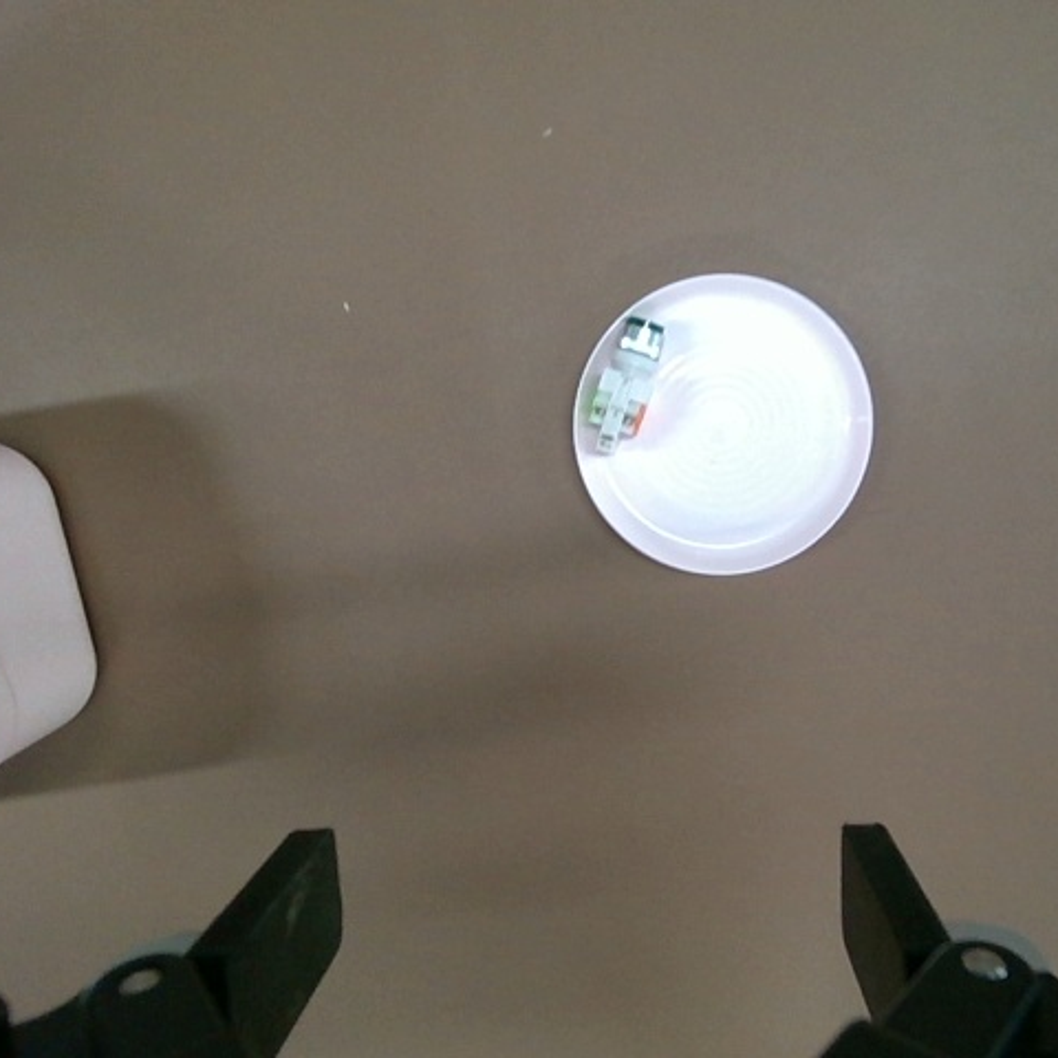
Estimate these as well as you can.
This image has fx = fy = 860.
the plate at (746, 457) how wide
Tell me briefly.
The plate at (746, 457): about 7.3 in.
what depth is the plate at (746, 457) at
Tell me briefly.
Roughly 21.4 in from the viewpoint.
